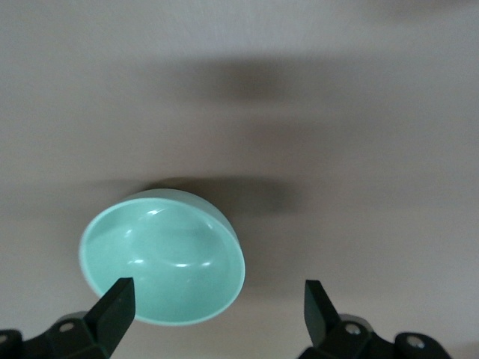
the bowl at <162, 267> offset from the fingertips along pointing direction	12 cm
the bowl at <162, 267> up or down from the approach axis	down
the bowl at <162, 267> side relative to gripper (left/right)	left
